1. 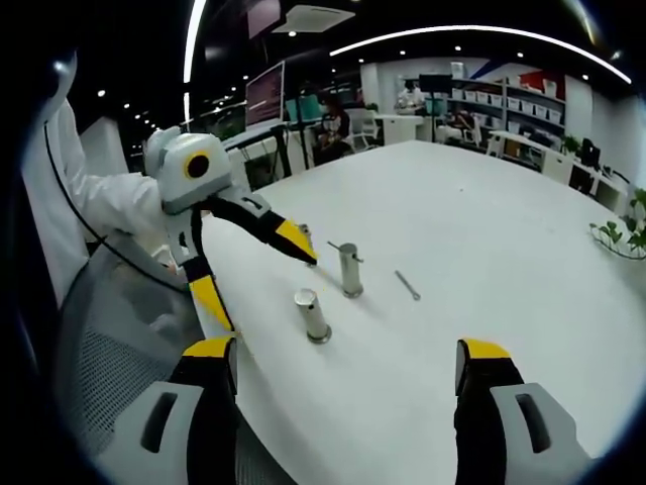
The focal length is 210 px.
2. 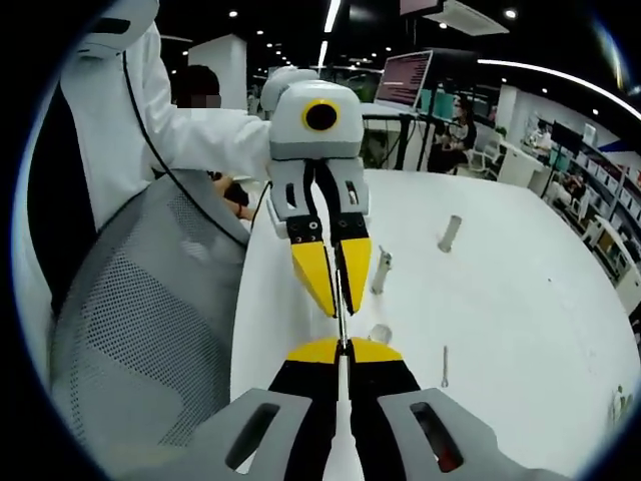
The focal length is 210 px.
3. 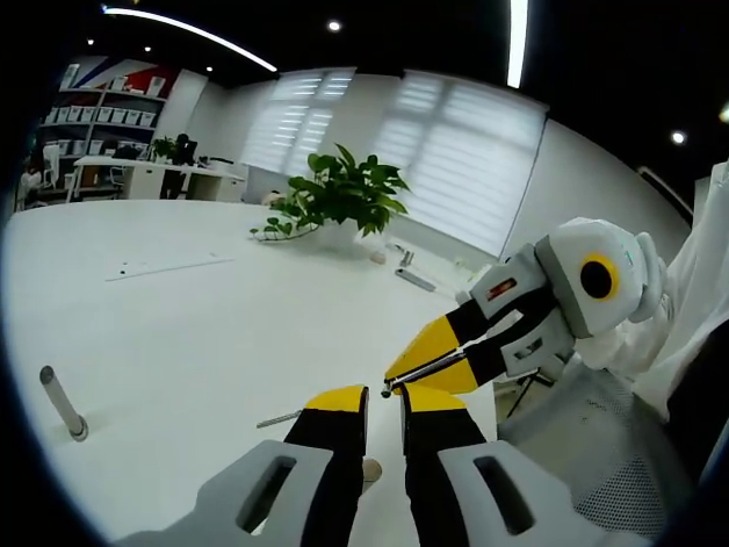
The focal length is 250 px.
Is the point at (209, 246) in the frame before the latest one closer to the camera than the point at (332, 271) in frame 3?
Yes

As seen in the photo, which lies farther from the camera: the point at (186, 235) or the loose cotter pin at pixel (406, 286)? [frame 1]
The loose cotter pin at pixel (406, 286)

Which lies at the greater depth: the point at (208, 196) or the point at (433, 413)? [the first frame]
The point at (208, 196)

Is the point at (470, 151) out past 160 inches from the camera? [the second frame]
No

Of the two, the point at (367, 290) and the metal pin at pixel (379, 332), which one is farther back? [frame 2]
The point at (367, 290)

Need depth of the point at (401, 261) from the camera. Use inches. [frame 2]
~12.4 inches

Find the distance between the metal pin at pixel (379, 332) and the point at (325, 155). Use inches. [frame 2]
~6.0 inches

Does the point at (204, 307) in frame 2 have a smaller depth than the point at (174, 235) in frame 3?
Yes

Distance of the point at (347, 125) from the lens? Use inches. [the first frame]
~84.7 inches

